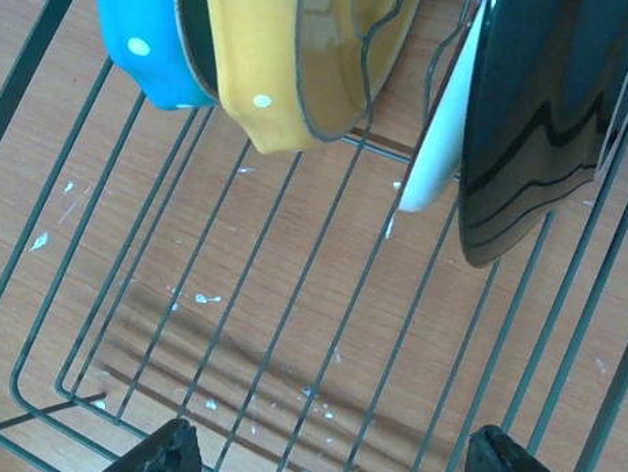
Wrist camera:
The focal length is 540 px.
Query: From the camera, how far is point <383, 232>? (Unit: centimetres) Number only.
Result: 29.6
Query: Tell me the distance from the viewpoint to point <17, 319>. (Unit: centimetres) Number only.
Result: 32.9
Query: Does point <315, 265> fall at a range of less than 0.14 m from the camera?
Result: no
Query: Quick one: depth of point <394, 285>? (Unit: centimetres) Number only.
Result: 29.1
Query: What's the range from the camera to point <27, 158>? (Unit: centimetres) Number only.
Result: 35.1
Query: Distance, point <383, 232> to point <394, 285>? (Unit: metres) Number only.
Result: 0.030
